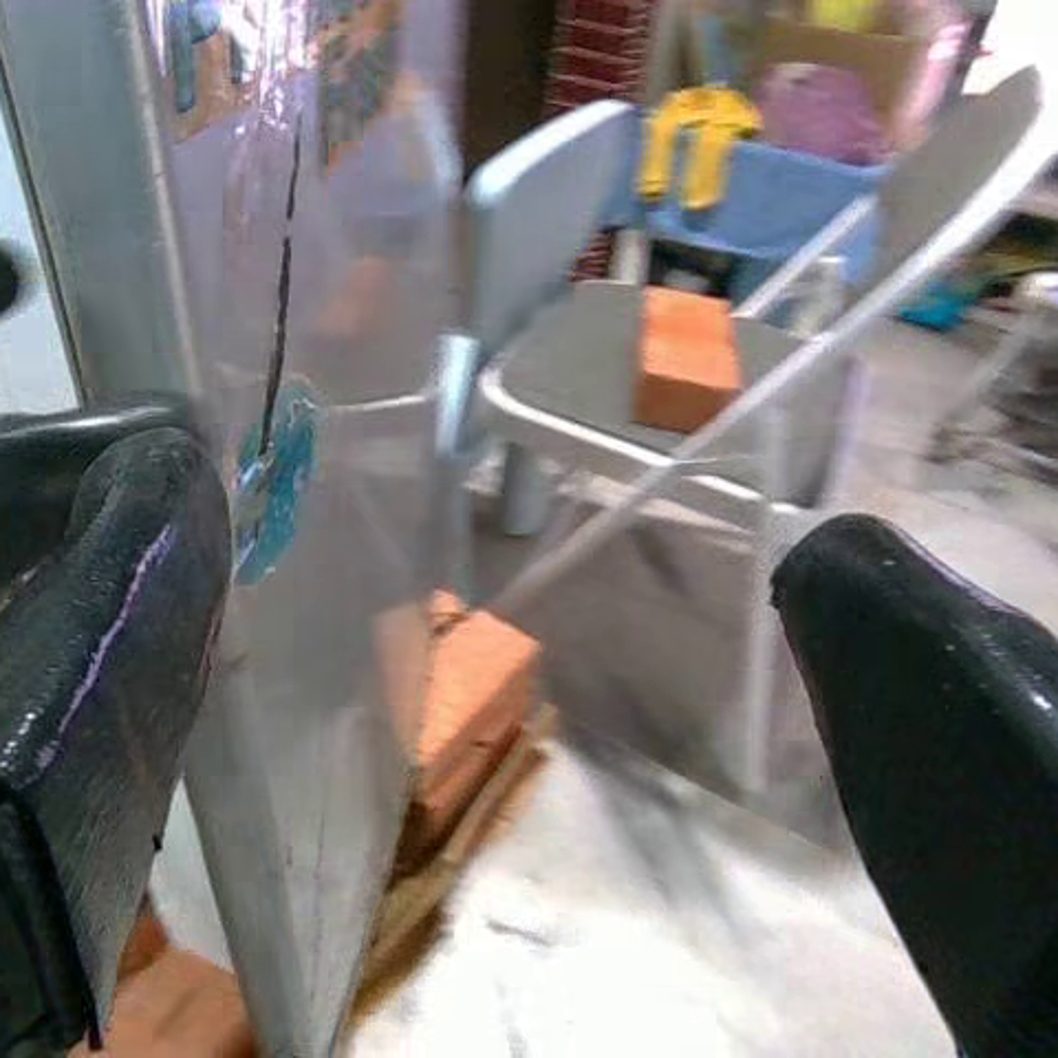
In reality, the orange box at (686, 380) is 10cm wide.
